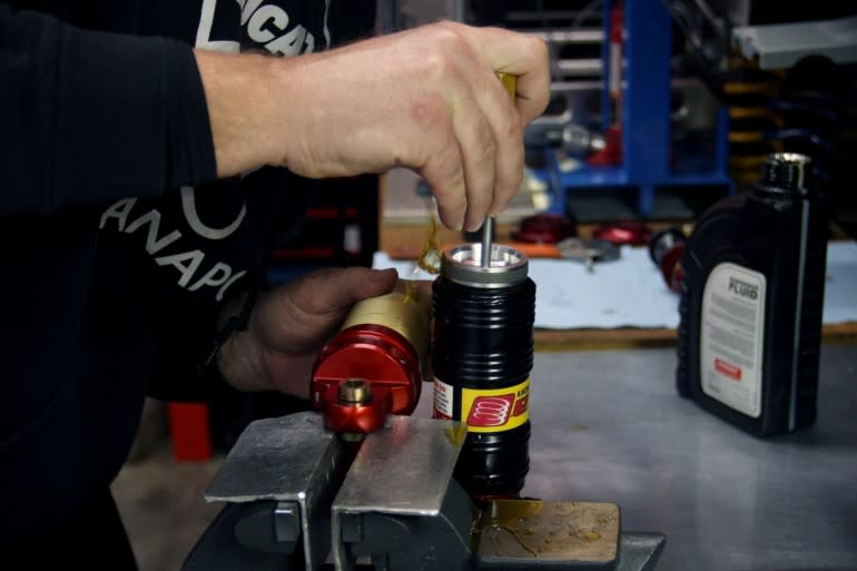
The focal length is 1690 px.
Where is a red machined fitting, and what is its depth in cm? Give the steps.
Location: (371, 367)
Edge pixels: (316, 410), (412, 345)
Size in the image = √((412 - 316)² + (410 - 345)²) = 116 px
True size ≈ 7.2 cm
Depth = focal length · true size / size in the image = 1690 · 7.2 / 116 = 104.9 cm
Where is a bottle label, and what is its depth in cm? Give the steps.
Location: (734, 337)
Edge pixels: (731, 263), (736, 410)
Size in the image = √((736 - 731)² + (410 - 263)²) = 147 px
True size ≈ 11.2 cm
Depth = focal length · true size / size in the image = 1690 · 11.2 / 147 = 128.8 cm
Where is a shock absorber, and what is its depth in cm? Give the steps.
Location: (485, 363)
Edge pixels: (476, 243), (492, 496)
Size in the image = √((492 - 476)² + (496 - 243)²) = 254 px
True size ≈ 15.6 cm
Depth = focal length · true size / size in the image = 1690 · 15.6 / 254 = 103.8 cm
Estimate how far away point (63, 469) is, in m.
1.20
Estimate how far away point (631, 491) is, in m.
1.21
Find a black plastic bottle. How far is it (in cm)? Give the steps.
Location: (756, 303)
Edge pixels: (740, 427), (774, 154)
Size in the image = √((774 - 740)² + (427 - 154)²) = 275 px
True size ≈ 20.8 cm
Depth = focal length · true size / size in the image = 1690 · 20.8 / 275 = 127.8 cm
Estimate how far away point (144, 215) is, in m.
1.21
